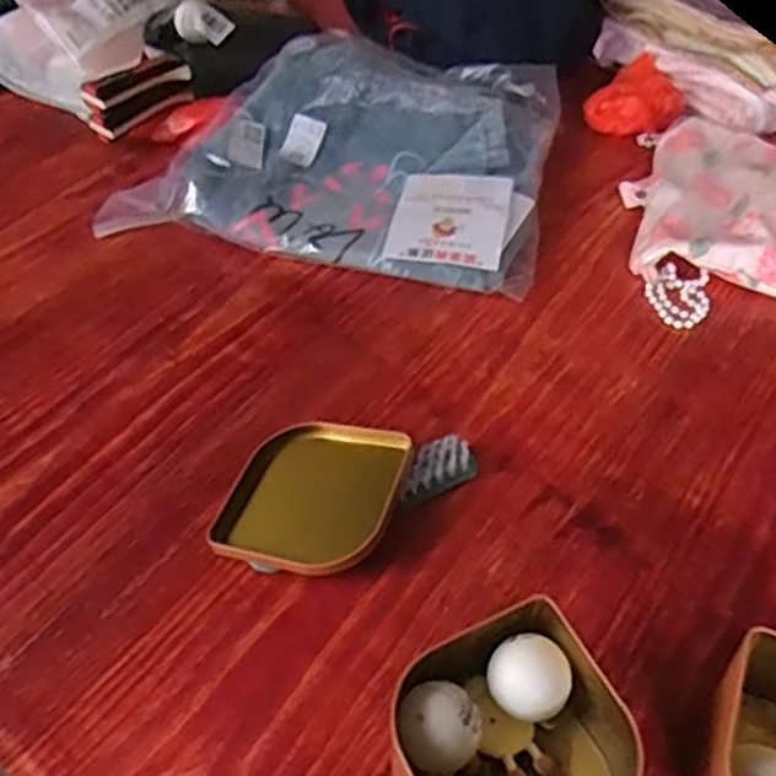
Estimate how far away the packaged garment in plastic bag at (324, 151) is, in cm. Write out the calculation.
Edge pixels: (95, 214), (533, 280)
Real size ≈ 38.7 cm
Size in pixels = √((533 − 95)² + (280 − 214)²) = 443 px
Focal length ≈ 800 px
Distance = focal length × real size ÷ size in pixels = 800 × 38.7 ÷ 443 = 69.9 cm
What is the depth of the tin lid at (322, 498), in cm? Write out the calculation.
Edge pixels: (210, 546), (410, 437)
Real size ≈ 13.6 cm
Size in pixels = √((410 − 210)² + (546 − 437)²) = 228 px
Distance = focal length × real size ÷ size in pixels = 800 × 13.6 ÷ 228 = 47.7 cm
